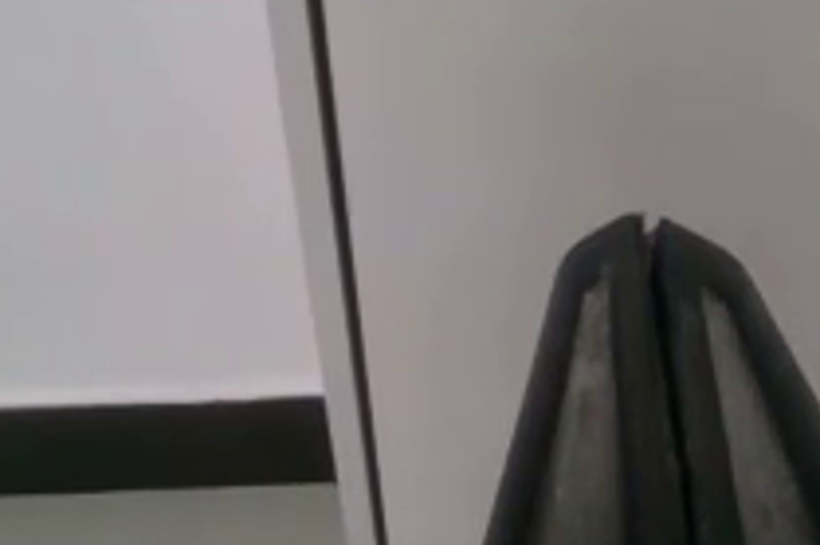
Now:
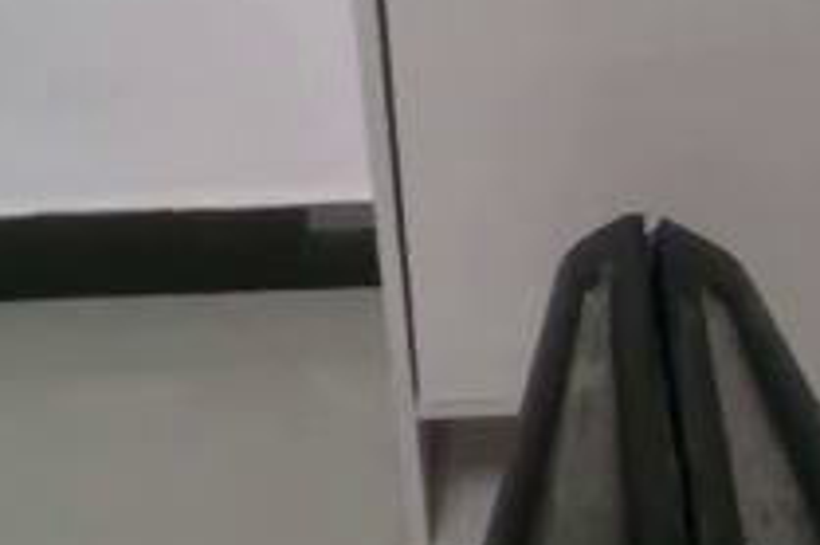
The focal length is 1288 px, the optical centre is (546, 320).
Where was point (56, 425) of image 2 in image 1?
out of view
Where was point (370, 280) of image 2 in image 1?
[354, 476]
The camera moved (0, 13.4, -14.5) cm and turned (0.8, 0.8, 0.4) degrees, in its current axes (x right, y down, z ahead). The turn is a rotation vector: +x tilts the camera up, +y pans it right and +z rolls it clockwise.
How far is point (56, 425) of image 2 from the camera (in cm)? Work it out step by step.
Same point in image 1: out of view, so can't triangulate
Depth ~ 82.6 cm
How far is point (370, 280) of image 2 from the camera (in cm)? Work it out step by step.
Same point in image 1: (354, 476)
Lens distortion: small
Corrected for the turn = (354, 476) rotated by (-0.8, -0.8, -0.4) degrees = (336, 496)
Parallax in y = 496 - 280 = 216 px
Pixels from centre = 496 - 320 = 176 px
Depth = (focal length * move down - pixels from centre * move ahead) / parallax = (1288 * 13.4 - 176 * (-14.5)) / 216 = (17259.2 - (-2552)) / 216 = 19811.2 / 216 = 91.7 cm
